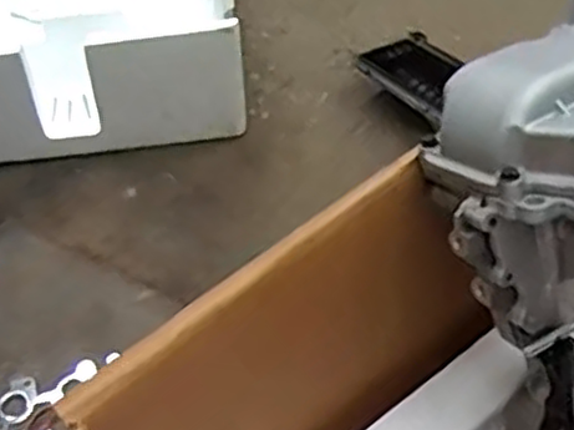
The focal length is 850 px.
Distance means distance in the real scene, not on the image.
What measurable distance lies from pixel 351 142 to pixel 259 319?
88.7cm

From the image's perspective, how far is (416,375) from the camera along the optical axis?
2.497 ft

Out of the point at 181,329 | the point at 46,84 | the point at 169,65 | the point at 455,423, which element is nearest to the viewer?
the point at 181,329

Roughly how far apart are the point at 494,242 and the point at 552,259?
0.157 ft

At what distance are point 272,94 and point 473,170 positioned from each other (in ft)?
2.993

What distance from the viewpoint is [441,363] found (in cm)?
78.0

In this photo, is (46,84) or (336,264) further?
(46,84)

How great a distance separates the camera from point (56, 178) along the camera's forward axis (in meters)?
1.360

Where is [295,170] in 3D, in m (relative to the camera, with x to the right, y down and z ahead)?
(0.013, -0.075, 1.411)

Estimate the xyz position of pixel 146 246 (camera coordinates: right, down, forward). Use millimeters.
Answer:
(-218, 48, 1297)

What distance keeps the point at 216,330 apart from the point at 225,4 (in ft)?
3.015

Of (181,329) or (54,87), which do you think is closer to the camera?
(181,329)

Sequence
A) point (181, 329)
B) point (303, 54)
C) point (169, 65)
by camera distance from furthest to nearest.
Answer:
point (303, 54) → point (169, 65) → point (181, 329)

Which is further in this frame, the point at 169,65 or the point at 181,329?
the point at 169,65

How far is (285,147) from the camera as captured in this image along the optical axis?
56.32 inches

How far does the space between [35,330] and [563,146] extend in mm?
811

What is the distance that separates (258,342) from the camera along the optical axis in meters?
0.581

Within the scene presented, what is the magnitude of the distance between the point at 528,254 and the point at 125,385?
11.46 inches

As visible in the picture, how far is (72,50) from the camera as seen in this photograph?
141.1cm

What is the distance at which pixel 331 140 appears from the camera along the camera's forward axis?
1.433 m

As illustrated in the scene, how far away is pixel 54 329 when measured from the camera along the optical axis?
3.755 ft

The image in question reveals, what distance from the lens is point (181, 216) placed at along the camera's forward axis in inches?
52.20

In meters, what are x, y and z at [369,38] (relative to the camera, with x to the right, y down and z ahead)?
(0.154, -0.336, 1.621)
